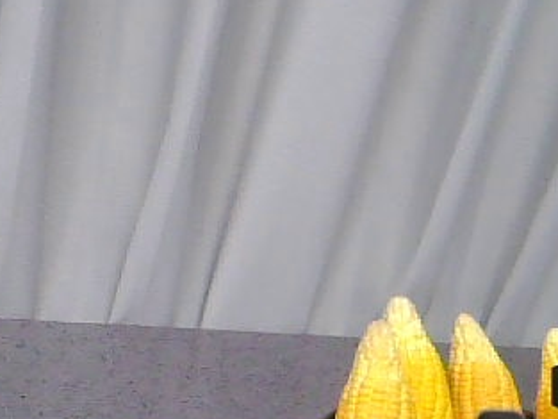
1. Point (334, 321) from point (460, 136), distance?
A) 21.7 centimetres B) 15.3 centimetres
A
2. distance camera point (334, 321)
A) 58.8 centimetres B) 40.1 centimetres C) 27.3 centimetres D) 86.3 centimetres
D
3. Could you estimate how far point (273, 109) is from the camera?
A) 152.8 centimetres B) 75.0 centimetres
B
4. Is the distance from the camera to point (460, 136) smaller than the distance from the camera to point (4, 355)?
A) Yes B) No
B
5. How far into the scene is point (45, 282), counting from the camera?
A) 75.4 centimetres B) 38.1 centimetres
A
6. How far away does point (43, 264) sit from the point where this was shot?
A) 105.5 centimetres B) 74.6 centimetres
B
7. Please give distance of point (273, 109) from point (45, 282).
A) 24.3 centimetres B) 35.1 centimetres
A
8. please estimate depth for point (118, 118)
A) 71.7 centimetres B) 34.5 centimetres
A
